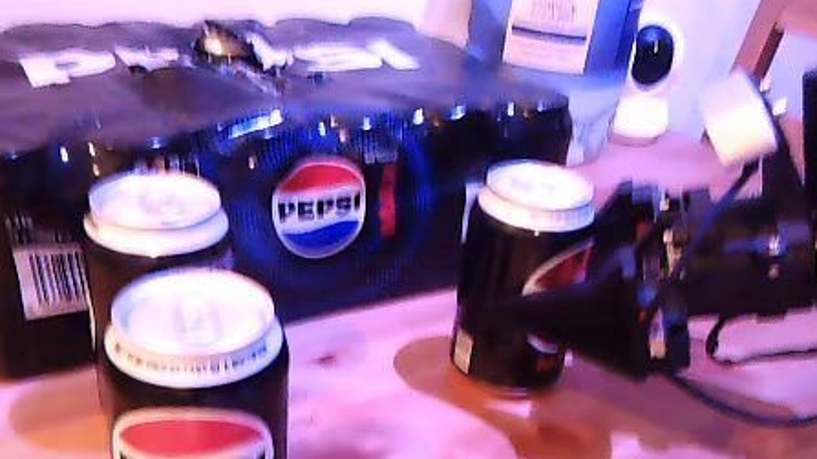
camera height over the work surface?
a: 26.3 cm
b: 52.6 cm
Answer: a
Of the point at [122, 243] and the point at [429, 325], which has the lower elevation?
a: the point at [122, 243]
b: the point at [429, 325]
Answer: b
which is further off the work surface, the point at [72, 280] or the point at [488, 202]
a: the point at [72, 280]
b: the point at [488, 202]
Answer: b
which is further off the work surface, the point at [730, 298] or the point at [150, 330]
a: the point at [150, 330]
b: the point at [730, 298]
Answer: a
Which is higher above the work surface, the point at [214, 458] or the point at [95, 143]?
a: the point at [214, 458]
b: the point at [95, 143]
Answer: b
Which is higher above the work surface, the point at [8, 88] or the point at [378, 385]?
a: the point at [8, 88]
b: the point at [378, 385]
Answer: a
